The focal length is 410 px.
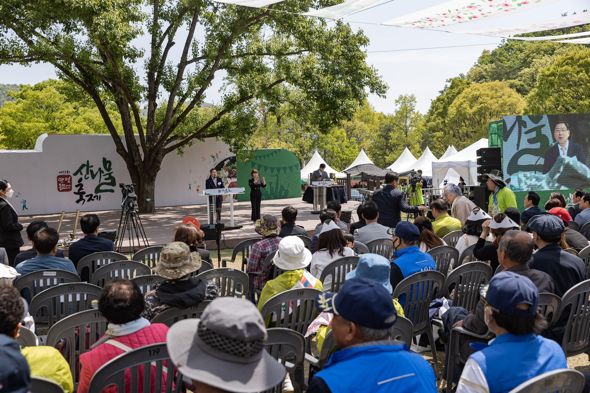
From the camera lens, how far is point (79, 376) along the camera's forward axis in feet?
8.25

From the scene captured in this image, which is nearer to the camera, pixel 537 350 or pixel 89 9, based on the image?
pixel 537 350

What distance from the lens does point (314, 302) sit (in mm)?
2963

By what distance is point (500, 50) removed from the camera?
56750mm

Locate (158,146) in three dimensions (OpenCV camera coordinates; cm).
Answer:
(-480, -175, 1442)

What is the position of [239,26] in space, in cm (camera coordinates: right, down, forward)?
(-176, -545, 1316)

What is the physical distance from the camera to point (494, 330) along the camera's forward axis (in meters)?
1.81

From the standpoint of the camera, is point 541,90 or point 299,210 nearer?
point 299,210

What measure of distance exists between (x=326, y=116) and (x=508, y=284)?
1182 centimetres

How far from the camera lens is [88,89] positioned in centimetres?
1326

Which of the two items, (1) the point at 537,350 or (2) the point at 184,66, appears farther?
(2) the point at 184,66

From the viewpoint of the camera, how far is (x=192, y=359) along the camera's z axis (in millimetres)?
1175

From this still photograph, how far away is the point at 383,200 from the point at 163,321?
471 cm

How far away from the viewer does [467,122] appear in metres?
34.7

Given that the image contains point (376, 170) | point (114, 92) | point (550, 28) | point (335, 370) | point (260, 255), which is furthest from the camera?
point (376, 170)

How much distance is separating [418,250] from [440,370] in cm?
100

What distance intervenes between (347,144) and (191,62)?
1063 inches

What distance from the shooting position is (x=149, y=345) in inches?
68.4

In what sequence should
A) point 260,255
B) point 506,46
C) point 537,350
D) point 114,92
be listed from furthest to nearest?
point 506,46 > point 114,92 > point 260,255 > point 537,350

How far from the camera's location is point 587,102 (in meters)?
22.9

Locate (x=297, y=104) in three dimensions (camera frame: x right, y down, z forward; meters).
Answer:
(0.09, -3.19, 14.19)

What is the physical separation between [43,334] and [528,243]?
4587 millimetres

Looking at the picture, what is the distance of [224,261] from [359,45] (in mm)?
9903
